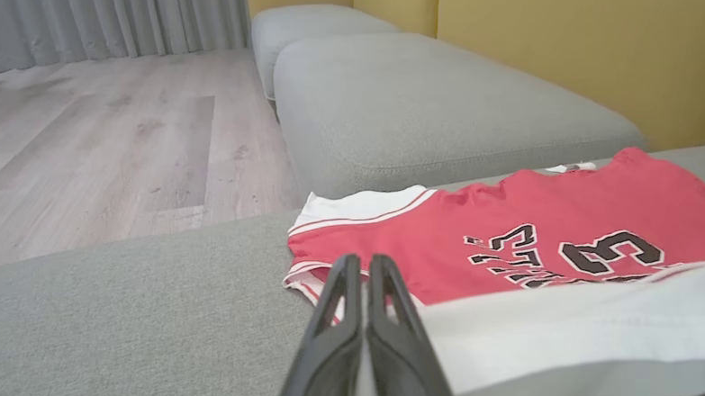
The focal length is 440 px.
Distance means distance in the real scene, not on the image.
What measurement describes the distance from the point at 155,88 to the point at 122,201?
4.512 feet

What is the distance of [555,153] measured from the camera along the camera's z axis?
68.8cm

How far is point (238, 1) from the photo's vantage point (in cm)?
333.6

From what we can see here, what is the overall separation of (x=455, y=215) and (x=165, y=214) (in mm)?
1015

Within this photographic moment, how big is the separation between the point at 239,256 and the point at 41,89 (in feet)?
9.266

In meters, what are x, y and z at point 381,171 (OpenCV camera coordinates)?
(0.042, -0.038, 0.644)

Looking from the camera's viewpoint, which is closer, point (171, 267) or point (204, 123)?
point (171, 267)

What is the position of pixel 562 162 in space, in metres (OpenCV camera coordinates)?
(0.333, -0.056, 0.696)

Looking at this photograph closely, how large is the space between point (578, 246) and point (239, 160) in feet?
4.334

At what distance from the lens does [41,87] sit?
8.511 feet

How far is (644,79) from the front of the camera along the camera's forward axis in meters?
0.789

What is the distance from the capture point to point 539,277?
1.016 feet

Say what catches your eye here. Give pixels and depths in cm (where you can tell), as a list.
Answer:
- yellow backrest (650, 16): 77.1 cm
- garment (578, 339)

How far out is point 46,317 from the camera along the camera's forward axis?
1.073 ft

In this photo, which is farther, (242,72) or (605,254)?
(242,72)

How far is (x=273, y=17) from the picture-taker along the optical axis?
2.212m

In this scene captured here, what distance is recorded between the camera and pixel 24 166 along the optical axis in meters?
1.571

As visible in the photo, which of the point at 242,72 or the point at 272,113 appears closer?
the point at 272,113
